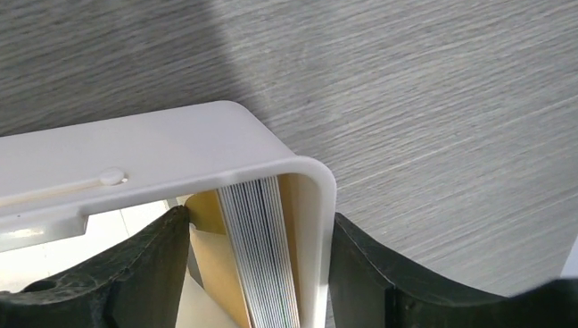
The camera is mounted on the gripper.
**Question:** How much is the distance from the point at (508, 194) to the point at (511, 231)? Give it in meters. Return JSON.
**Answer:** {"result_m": 0.044}

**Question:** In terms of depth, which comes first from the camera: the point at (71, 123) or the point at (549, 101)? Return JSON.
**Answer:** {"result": "point at (71, 123)"}

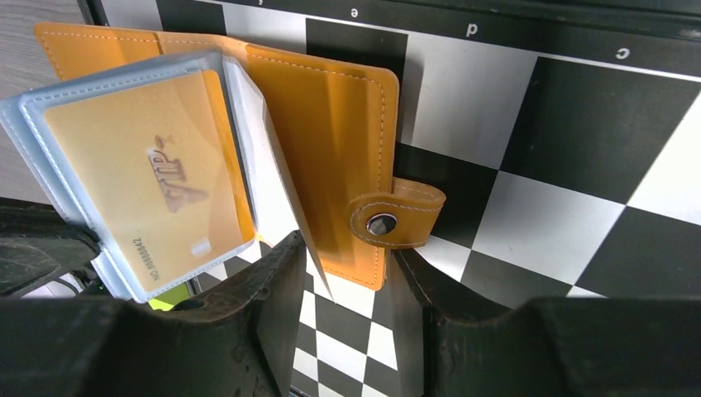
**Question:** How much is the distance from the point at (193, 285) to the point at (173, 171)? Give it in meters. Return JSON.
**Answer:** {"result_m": 0.174}

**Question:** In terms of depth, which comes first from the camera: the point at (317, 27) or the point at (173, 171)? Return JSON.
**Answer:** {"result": "point at (317, 27)"}

